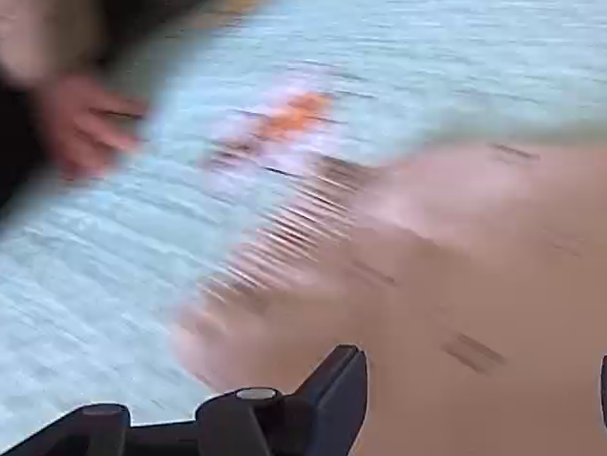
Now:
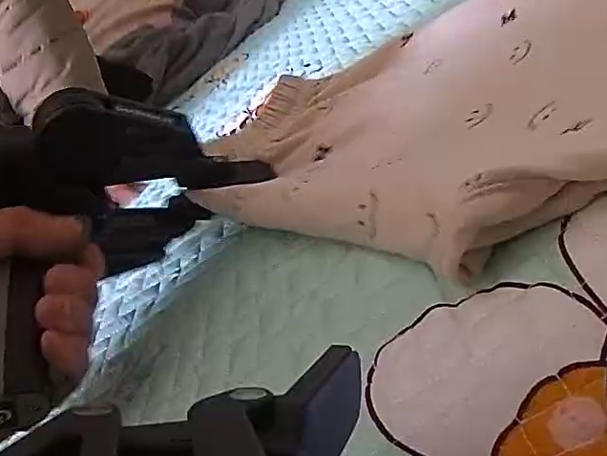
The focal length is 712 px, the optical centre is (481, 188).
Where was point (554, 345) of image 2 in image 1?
out of view
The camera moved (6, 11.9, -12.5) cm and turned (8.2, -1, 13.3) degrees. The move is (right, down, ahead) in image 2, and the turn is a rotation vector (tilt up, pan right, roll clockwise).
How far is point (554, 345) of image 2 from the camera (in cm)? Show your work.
Same point in image 1: out of view, so can't triangulate
Depth: about 17.0 cm
